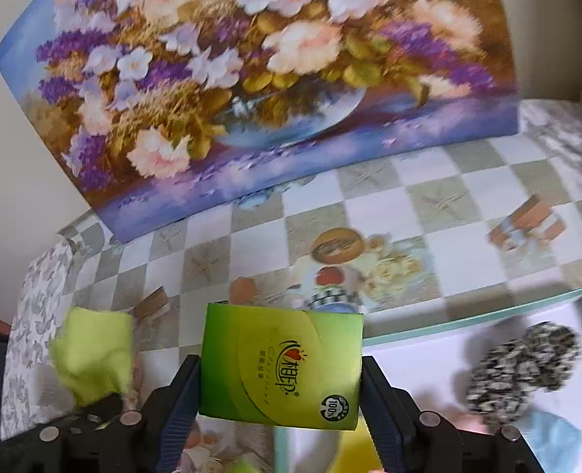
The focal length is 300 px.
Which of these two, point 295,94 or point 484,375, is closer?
point 484,375

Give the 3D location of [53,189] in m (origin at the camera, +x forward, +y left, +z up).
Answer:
(0.429, 0.449, 0.111)

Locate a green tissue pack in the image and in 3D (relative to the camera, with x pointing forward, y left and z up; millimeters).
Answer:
[281, 366], at (100, 3, -47)

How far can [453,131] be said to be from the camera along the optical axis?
11.38 inches

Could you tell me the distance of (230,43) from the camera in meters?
0.243

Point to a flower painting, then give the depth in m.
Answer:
[261,72], 0.264 m

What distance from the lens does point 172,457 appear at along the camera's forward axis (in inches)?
2.38

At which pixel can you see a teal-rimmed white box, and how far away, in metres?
(415,332), 0.193 metres

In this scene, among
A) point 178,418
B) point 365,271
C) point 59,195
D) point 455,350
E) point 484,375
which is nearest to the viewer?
point 178,418

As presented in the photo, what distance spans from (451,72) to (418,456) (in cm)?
33.3

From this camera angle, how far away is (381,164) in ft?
1.033

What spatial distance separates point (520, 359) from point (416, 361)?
0.085 m

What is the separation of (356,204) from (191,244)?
0.202 meters

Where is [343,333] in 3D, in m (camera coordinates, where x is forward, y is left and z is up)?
(0.104, -0.020, -0.035)

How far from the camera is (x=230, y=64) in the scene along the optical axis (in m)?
0.257

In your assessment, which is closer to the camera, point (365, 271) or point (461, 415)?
point (461, 415)

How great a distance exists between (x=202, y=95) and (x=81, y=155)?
186 mm

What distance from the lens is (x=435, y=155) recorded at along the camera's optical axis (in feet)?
0.976

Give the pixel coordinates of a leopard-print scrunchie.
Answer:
(521,371)

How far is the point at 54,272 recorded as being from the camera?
1.559 feet

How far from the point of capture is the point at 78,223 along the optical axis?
437mm
